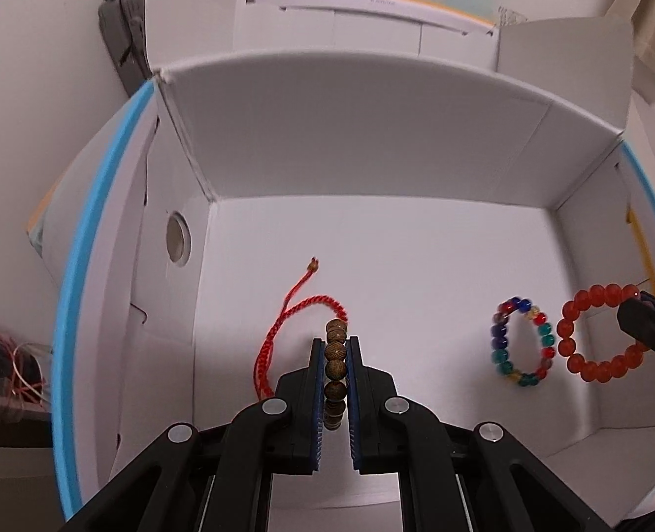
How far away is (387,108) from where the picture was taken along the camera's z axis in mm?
157

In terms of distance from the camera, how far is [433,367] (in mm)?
182

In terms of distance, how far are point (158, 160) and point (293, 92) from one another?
81 millimetres

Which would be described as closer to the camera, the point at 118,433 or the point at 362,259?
the point at 118,433

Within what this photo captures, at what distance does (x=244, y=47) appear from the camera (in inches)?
11.12

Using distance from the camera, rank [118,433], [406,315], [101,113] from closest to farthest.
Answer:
[118,433] < [406,315] < [101,113]

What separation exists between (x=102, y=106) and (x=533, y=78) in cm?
86.8

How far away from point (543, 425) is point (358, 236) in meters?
0.21

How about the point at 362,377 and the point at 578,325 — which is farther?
the point at 578,325

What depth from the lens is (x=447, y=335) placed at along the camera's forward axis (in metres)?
0.19

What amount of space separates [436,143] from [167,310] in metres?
0.20

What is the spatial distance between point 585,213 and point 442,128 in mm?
169

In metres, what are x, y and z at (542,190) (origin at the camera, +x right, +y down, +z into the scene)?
(0.194, -0.070, 0.217)

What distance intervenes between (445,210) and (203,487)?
0.786 feet

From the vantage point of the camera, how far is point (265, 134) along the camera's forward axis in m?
0.17

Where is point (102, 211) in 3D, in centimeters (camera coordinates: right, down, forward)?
(-8.5, -2.1, 9.0)

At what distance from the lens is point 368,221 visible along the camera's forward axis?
22.3 centimetres

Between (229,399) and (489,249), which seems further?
(489,249)

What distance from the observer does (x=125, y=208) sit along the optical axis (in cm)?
10.7

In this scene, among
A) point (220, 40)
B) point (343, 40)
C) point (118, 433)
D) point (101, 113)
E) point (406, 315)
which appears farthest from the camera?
point (101, 113)

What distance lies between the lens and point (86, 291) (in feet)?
0.26

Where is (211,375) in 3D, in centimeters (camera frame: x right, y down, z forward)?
(-7.5, 6.9, 17.5)

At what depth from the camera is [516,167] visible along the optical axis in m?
0.20
